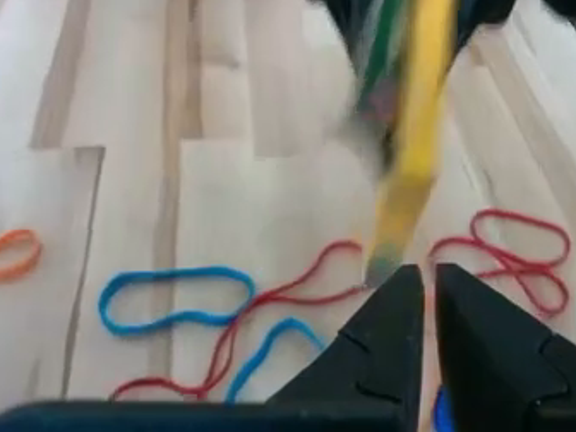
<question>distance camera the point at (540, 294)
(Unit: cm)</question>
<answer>28.0</answer>
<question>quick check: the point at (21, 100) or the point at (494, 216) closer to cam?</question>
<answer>point at (494, 216)</answer>
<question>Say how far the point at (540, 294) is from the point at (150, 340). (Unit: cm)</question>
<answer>19.8</answer>
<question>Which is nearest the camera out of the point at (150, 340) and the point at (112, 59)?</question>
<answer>point at (150, 340)</answer>
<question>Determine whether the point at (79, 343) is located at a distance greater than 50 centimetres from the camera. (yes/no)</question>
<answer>no</answer>
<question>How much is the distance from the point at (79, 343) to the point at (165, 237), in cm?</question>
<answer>6.6</answer>
